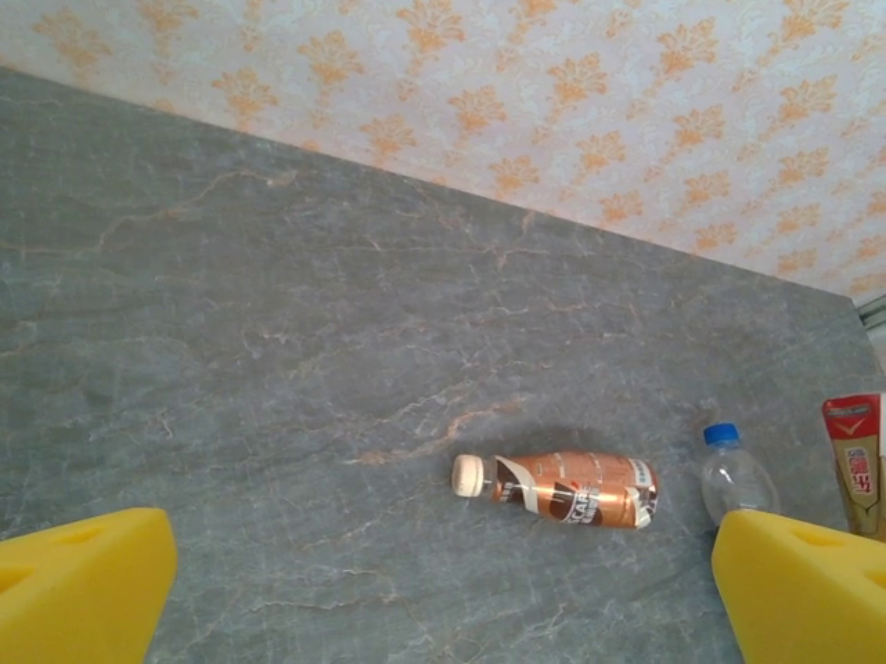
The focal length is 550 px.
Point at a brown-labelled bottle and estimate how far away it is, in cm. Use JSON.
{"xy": [575, 487], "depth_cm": 42.3}
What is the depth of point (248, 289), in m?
0.459
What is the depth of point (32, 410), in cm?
36.3
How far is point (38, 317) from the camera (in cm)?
38.9
